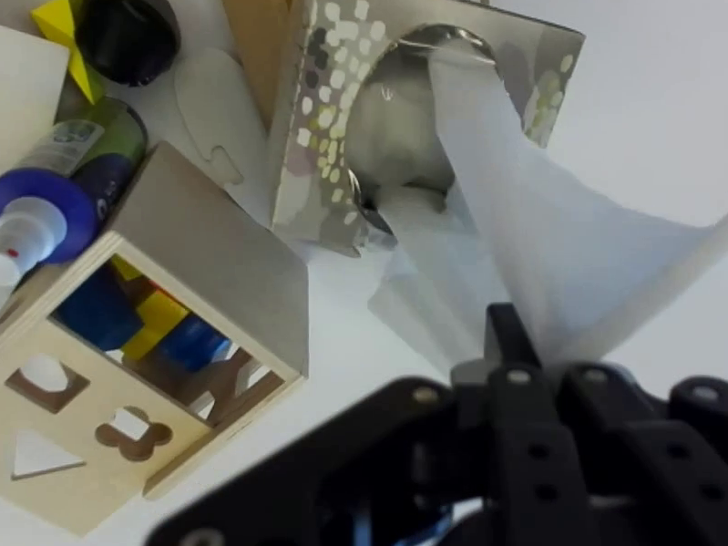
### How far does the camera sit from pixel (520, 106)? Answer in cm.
~27.7 cm

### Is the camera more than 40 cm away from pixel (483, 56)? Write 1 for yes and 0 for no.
0

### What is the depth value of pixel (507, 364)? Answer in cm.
~13.2 cm

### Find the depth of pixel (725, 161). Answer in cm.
~50.5 cm

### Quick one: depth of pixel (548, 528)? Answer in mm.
~80 mm

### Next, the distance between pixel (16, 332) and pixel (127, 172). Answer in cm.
~10.5 cm

